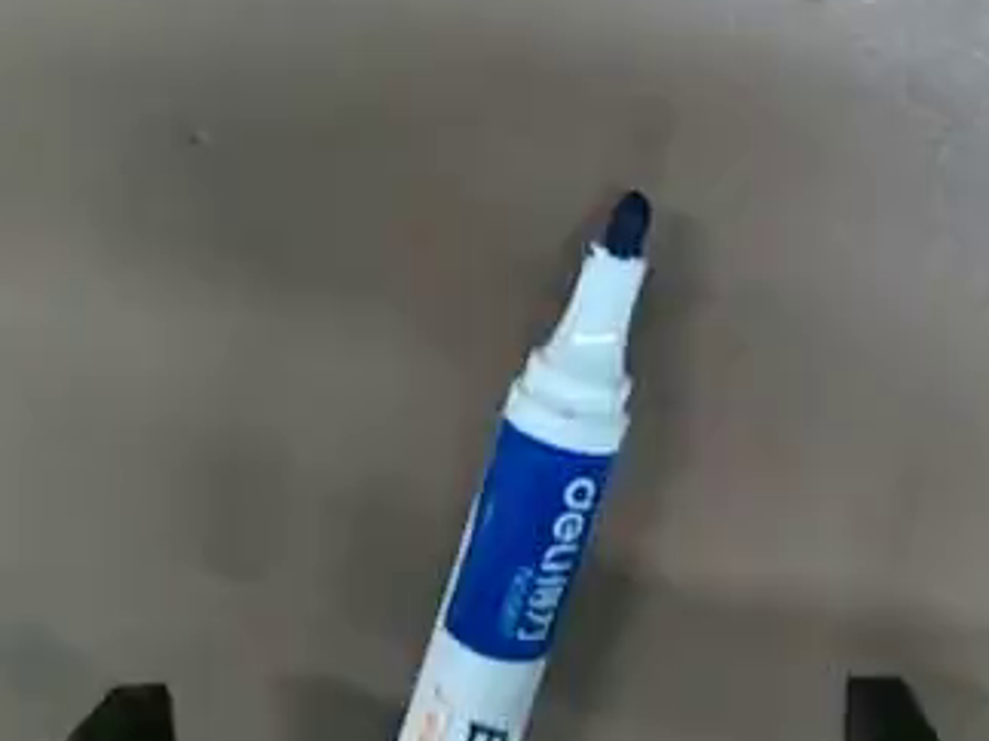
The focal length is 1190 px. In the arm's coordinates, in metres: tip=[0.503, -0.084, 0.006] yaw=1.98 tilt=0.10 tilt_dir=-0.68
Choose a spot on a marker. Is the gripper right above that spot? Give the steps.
Marker: at (491, 653)
Spot straight below the gripper: (520, 692)
Error right in the image ≈ -0.002 m
Error up in the image ≈ 0.010 m
Image right, in the arm's axes = (cos(yaw), sin(yaw)) = (cos(1.98), sin(1.98)) = (-0.398, 0.917)
Image up, in the arm's axes = (-sin(yaw), cos(yaw)) = (-0.917, -0.398)
Move = error right × image right + error up × image up = -0.002 × (-0.398, 0.917) + 0.010 × (-0.917, -0.398) = (-0.008, -0.006) m
Goal = tip + move = (0.503, -0.084) + (-0.008, -0.006) = (0.495, -0.090) m
Distance to move = √((-0.008)² + (-0.006)²) = 0.010 m
Lined up (within 0.02 m)? 0.010 < 0.02, so yes
